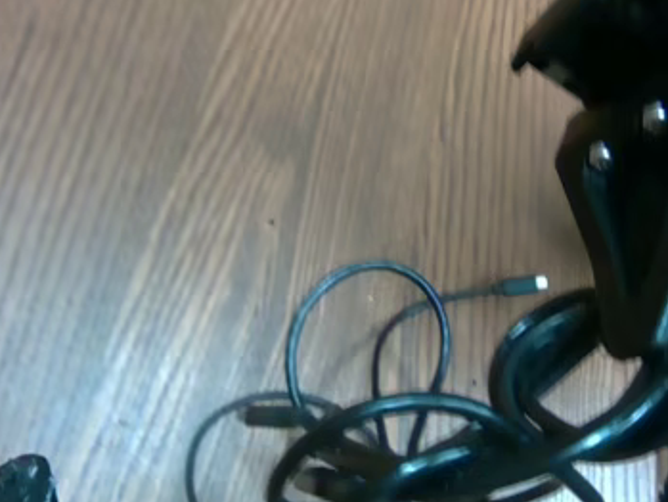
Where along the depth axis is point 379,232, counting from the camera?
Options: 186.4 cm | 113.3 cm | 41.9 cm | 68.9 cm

41.9 cm

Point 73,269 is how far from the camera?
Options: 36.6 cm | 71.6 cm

36.6 cm

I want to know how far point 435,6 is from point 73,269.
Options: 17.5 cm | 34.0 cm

34.0 cm

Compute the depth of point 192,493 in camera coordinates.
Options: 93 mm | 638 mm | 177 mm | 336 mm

336 mm

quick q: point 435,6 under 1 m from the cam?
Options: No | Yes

Yes

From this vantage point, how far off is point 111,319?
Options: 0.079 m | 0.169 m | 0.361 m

0.361 m

